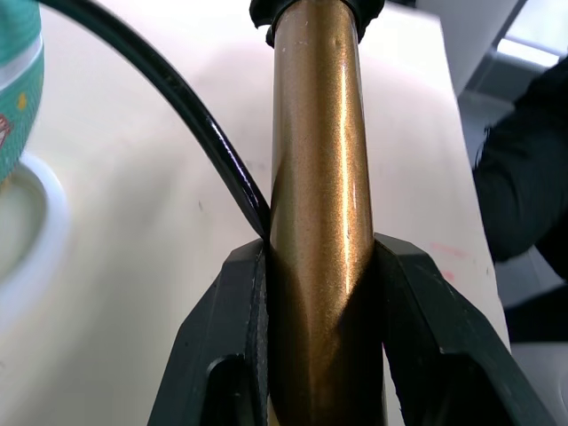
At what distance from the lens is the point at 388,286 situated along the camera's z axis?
0.246 ft

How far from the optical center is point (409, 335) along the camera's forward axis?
0.065 meters

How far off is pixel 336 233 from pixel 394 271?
0.015 m

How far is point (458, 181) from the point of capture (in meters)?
0.262

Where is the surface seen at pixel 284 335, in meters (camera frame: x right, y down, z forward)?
(0.000, 0.027, 0.077)

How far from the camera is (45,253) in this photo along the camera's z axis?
0.509ft

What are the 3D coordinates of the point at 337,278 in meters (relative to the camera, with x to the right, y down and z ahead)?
(0.012, 0.015, 0.076)

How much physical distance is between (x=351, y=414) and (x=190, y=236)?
12.7 cm

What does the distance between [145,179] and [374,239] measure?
0.148 metres

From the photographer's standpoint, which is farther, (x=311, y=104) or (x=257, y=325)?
(x=311, y=104)

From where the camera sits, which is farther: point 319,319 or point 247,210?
point 247,210

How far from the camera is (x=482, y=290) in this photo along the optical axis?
7.80 inches

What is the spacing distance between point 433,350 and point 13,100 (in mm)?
140

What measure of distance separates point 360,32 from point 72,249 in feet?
0.494

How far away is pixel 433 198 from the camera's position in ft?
0.797

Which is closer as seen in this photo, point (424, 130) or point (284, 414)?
point (284, 414)

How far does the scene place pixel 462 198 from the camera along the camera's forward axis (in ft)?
0.820

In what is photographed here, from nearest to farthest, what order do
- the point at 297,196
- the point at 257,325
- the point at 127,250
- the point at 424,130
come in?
the point at 257,325 < the point at 297,196 < the point at 127,250 < the point at 424,130

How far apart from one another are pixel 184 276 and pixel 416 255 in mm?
116

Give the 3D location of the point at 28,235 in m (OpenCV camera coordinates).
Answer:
(-0.117, 0.012, 0.160)

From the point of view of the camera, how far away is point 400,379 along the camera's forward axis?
68 mm

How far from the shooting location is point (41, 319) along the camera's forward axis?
137mm

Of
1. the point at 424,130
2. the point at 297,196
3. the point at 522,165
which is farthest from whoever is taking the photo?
the point at 522,165
